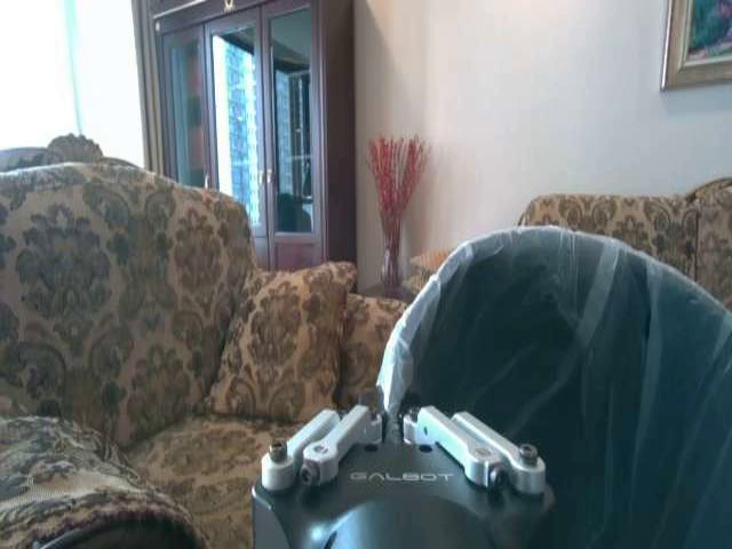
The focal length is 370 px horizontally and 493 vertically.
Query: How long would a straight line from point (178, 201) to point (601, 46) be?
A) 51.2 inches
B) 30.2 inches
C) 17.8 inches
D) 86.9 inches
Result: D
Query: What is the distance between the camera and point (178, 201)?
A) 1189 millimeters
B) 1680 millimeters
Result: A
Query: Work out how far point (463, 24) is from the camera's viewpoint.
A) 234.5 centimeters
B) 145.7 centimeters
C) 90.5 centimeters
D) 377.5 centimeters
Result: A
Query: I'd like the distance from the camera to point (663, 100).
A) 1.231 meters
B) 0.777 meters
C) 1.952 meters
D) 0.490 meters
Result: C
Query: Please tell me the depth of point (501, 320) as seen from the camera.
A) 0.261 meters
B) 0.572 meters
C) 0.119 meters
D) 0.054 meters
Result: A
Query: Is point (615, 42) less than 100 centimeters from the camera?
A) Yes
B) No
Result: B
